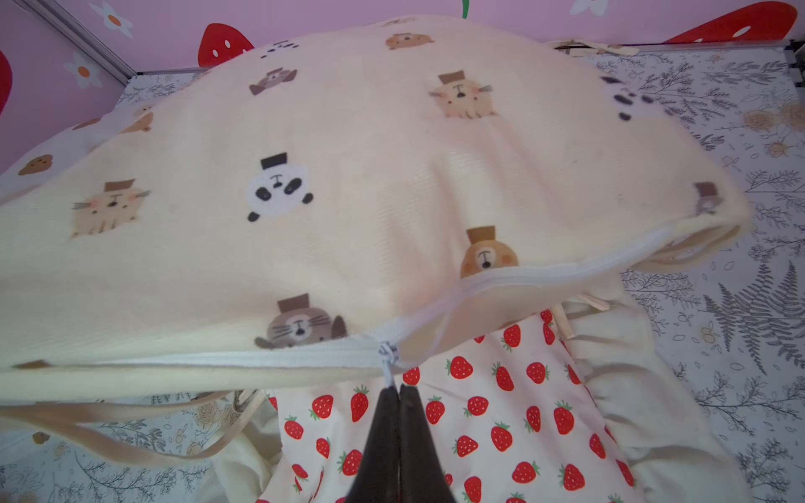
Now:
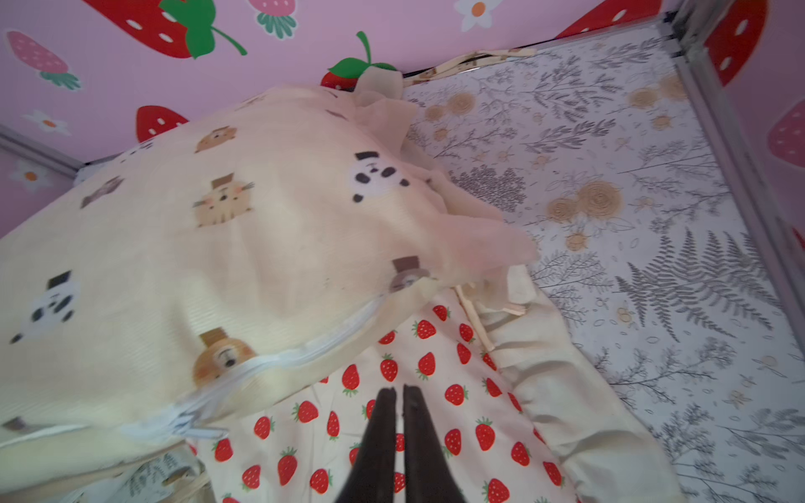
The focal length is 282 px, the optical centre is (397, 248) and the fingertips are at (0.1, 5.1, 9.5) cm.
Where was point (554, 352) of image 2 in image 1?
[634, 355]
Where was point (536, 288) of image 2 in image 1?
[623, 288]
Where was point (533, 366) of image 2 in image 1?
[607, 365]
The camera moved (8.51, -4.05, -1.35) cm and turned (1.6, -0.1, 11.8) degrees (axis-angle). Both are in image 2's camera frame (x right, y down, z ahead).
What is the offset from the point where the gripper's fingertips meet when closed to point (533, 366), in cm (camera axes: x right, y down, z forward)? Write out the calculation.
Same point in image 1: (607, 365)
Lens distortion: small
Without the rotation = (607, 365) rotated by (-1.6, 0.1, -11.8) degrees = (630, 328)
Parallax in x = 630 - 533 = 97 px
Pixels from centre = 630 - 397 = 233 px
Depth = (focal length * move right - pixels from centre * move ahead) / parallax = (282 * 8.51 - 233 * (-1.35)) / 97 = (2399.82 - (-314.55)) / 97 = 2714.37 / 97 = 28.0 cm
Right of the camera: about 13.5 cm
Down from the camera: about 10.9 cm
Offset = (right, down, depth) - fingertips = (13.5, 10.9, 28.0) - (0.1, 5.1, 9.5) = (13.4, 5.8, 18.5) cm
Between the fingers? no
